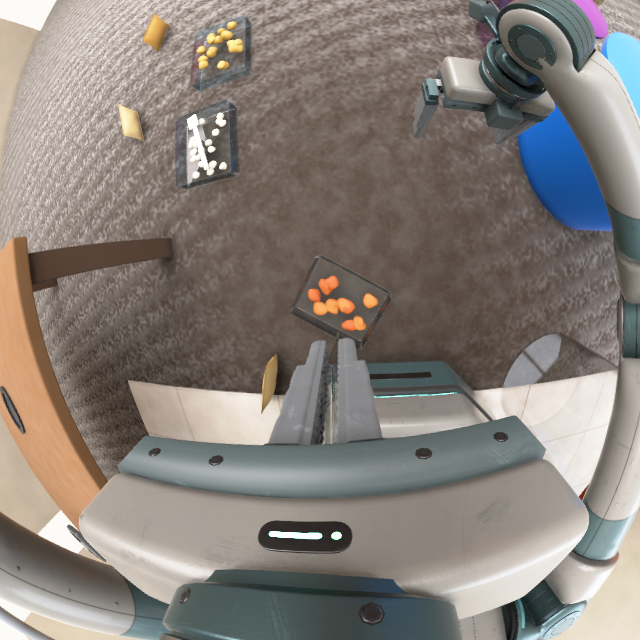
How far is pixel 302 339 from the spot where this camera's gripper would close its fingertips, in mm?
451

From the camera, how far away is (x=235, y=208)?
59.0cm

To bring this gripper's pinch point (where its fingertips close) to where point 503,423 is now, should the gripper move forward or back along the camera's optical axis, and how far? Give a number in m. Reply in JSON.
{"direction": "back", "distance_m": 0.140}

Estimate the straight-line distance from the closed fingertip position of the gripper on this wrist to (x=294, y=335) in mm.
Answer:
453

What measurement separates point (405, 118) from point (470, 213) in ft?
0.844

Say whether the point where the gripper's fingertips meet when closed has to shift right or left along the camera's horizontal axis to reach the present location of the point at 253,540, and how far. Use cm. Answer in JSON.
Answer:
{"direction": "left", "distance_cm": 2.4}

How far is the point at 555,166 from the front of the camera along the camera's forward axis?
1.103 ft

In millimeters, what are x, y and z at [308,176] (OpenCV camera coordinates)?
(-25, -315, 545)

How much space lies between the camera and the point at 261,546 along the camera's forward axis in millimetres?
40

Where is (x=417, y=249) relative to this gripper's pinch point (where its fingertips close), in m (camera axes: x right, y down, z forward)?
(0.200, -0.178, 0.346)

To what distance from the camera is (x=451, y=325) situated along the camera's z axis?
1.916 feet

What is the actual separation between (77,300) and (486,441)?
1.230 metres

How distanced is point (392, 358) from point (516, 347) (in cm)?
33.3

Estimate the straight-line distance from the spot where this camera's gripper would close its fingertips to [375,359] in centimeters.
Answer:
45.3

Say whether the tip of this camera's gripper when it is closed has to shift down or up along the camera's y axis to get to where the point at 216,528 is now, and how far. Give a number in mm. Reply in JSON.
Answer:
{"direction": "down", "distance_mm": 19}

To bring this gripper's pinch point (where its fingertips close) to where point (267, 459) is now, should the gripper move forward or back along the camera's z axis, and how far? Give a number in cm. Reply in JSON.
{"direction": "back", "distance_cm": 13.7}

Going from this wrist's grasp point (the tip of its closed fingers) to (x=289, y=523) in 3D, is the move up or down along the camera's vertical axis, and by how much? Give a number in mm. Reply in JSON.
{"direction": "down", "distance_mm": 16}

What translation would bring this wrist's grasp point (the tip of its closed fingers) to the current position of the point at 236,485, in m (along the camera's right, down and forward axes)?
(-0.032, 0.016, -0.147)

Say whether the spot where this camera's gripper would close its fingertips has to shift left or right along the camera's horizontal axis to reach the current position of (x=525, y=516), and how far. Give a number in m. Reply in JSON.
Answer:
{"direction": "right", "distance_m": 0.031}

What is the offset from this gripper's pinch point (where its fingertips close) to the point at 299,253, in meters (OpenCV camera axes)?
(-0.056, -0.174, 0.391)
